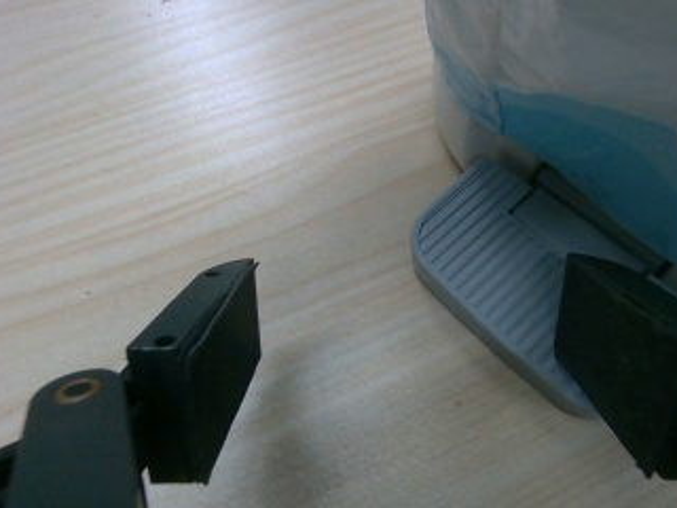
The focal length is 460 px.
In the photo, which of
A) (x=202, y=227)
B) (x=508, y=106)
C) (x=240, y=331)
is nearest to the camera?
(x=240, y=331)

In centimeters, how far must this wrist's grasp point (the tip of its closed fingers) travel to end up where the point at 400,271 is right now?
1.8

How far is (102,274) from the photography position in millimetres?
138

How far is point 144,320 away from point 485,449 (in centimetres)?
9.4

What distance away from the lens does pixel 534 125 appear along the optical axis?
4.22 inches

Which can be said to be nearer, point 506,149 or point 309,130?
point 506,149

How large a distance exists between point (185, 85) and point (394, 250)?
0.108 metres

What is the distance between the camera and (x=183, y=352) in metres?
0.067

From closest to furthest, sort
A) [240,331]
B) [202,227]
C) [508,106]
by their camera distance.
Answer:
[240,331] < [508,106] < [202,227]

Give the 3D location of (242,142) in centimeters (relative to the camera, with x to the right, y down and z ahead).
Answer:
(-3.3, -3.8, 16.1)

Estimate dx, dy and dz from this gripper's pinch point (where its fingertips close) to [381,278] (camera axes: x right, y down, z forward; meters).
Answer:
(-0.006, -0.001, 0.018)

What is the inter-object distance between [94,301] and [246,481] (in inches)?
2.63

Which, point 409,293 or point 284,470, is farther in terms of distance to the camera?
point 409,293

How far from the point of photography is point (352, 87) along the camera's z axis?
0.173m

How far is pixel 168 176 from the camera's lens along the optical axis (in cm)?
15.6

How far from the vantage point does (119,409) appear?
0.201 ft

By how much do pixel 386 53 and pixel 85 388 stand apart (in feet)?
0.530

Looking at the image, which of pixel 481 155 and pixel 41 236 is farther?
pixel 41 236

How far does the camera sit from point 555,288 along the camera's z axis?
97 millimetres

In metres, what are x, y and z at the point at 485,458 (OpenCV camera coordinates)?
(0.034, 0.047, 0.103)

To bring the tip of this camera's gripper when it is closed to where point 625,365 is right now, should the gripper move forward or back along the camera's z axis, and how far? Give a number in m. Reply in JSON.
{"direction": "back", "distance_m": 0.040}

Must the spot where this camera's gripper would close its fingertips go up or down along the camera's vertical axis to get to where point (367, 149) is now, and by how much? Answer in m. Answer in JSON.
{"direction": "up", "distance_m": 0.043}

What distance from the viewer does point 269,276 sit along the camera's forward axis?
13.3cm

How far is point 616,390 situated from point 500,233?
4.4 cm

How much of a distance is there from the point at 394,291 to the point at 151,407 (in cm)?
7.4

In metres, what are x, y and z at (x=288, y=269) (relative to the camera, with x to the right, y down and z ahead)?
(-0.014, 0.005, 0.134)

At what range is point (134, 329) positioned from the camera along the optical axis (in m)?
0.128
